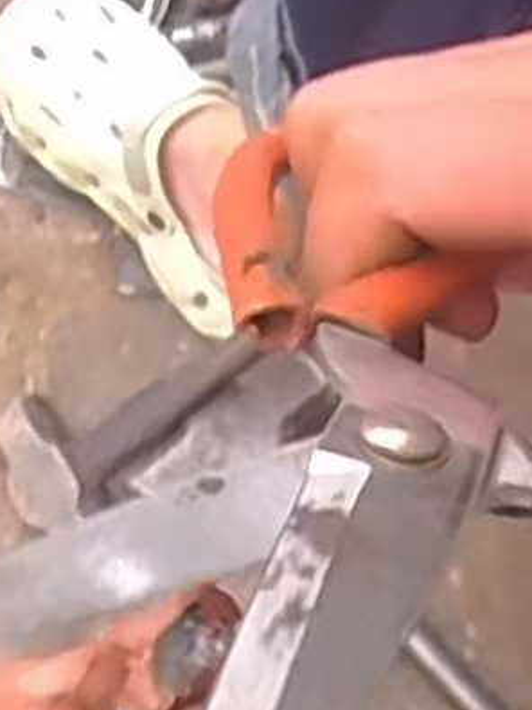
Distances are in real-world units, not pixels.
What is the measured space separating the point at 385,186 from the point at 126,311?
2.023 ft

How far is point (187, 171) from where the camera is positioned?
75.5 centimetres

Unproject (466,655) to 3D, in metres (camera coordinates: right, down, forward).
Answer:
(0.108, 0.163, 0.772)

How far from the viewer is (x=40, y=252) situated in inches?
32.38

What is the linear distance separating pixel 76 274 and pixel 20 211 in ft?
0.18

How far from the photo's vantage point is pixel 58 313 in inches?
32.10

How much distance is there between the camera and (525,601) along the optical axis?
787 mm

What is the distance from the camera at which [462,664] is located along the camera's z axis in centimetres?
77.0

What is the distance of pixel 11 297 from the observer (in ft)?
2.67

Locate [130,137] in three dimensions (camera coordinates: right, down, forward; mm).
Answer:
(-75, -120, 745)

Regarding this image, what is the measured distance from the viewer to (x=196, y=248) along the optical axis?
30.78 inches

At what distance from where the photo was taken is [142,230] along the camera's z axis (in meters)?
0.79

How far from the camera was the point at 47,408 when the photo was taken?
30.11 inches

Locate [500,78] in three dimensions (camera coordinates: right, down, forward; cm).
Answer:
(3.7, -4.4, 21.9)
